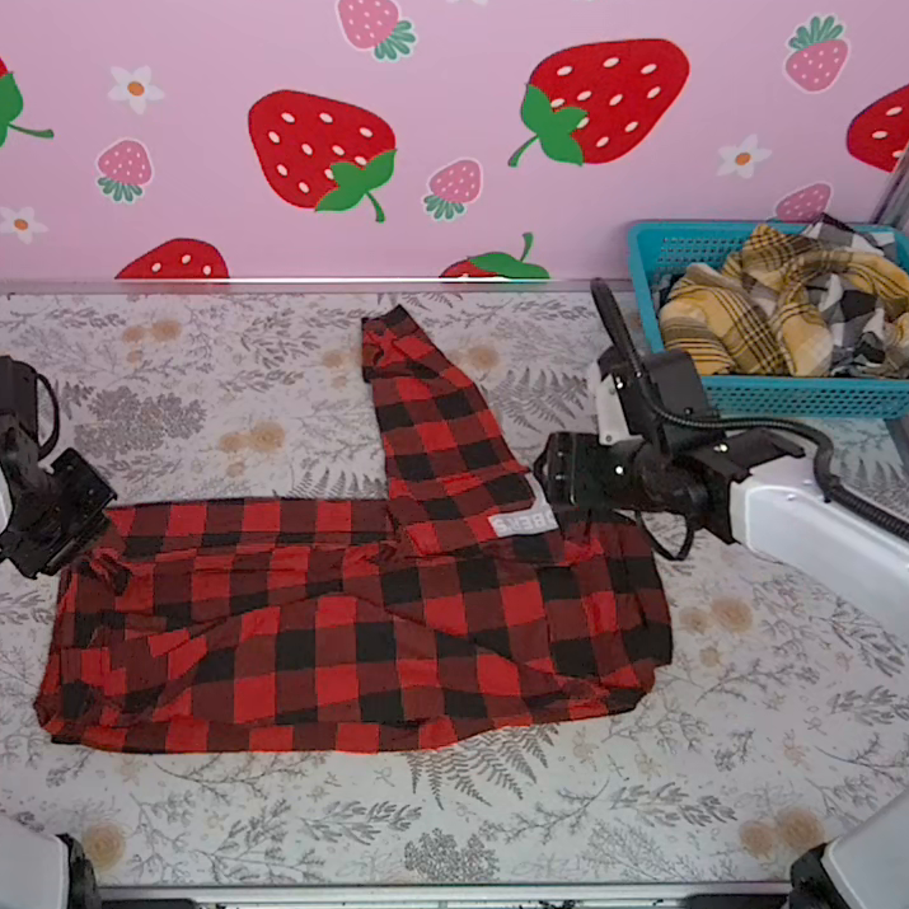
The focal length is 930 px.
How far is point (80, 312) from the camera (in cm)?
121.2
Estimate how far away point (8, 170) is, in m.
1.120
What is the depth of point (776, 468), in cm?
64.4
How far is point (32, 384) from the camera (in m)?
0.756
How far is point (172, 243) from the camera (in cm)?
124.4
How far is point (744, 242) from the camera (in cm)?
116.1
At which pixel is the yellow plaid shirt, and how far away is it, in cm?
(782, 307), 107.7 cm
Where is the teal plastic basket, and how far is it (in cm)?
(813, 318), 106.9 cm
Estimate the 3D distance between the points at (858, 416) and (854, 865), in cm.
57.5
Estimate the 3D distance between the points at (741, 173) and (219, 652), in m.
0.833
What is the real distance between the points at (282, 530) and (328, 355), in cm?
26.3
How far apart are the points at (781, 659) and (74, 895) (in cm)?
67.3
